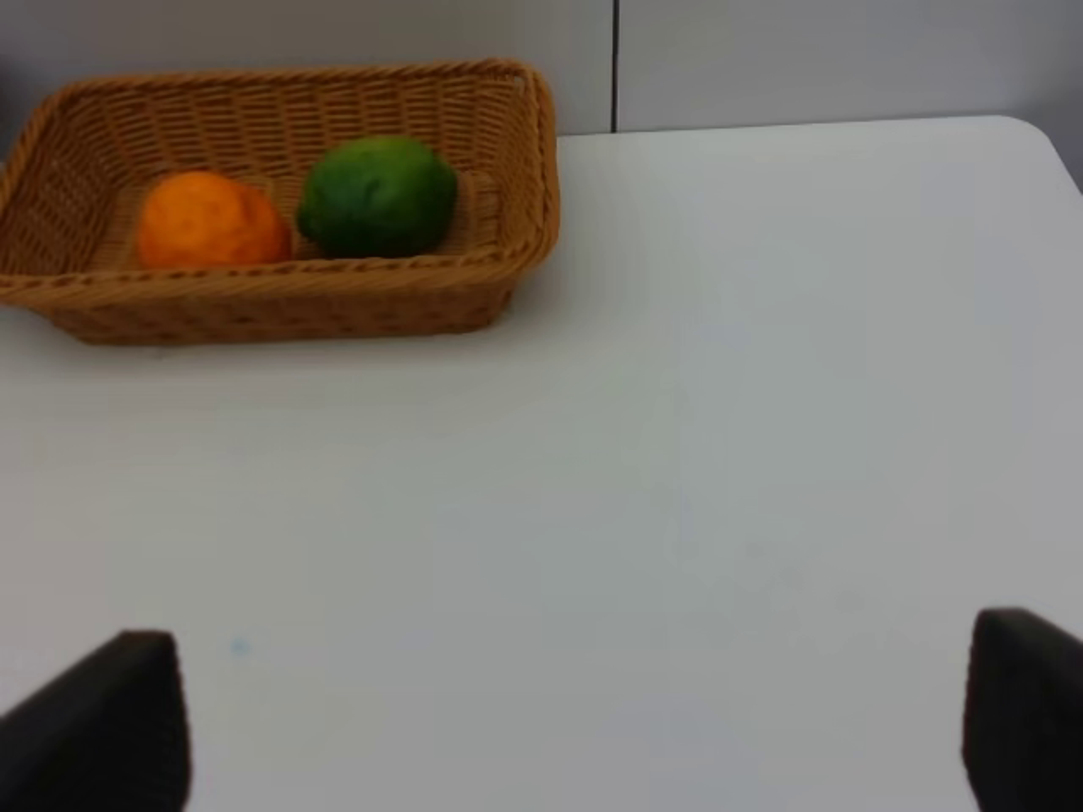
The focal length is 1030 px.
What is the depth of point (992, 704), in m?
0.11
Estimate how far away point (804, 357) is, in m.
0.54
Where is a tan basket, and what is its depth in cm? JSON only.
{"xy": [104, 139], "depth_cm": 62.9}
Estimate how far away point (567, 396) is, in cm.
52.1
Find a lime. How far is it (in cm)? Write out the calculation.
Pixel: (378, 198)
Opposite edges: (303, 197), (454, 197)
Size in pixels = 454 − 303 = 151 px
True size ≈ 8.1 cm
Depth = focal length × true size / size in pixels = 1030 × 8.1 / 151 = 55.3 cm
